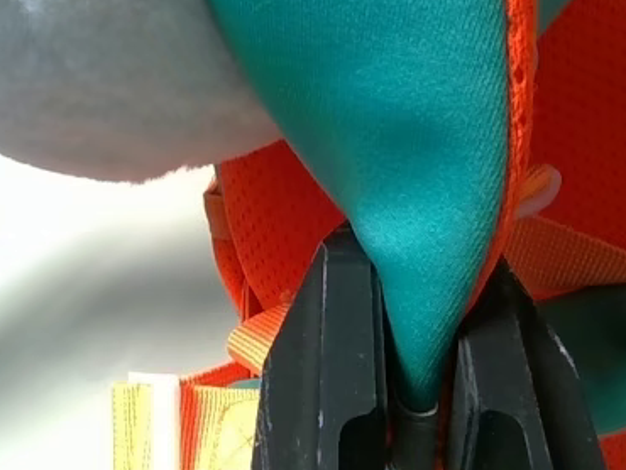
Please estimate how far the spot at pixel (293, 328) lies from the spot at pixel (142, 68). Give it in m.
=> Just about 0.050 meters.
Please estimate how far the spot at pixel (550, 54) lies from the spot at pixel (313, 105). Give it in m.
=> Just about 0.081 meters.
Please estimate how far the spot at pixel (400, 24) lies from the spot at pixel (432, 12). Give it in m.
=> Just about 0.004 meters.
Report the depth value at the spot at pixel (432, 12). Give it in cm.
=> It's roughly 8.0 centimeters from the lens.
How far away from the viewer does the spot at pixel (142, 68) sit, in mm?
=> 109 millimeters, roughly.
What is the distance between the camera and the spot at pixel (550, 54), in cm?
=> About 15.0 centimeters.
